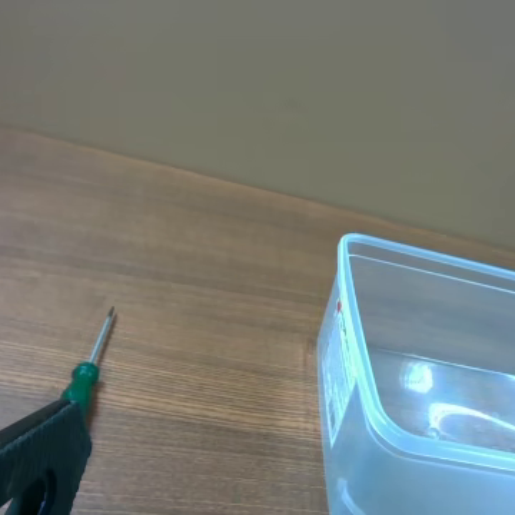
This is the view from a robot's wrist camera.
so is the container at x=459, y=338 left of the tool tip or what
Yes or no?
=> no
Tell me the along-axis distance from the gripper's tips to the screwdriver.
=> 14.5 centimetres
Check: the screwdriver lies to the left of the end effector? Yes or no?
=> yes
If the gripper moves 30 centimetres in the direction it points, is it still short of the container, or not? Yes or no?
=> no
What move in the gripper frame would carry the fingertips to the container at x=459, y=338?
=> right by 12.5 centimetres, then down by 15.6 centimetres, then forward by 24.6 centimetres
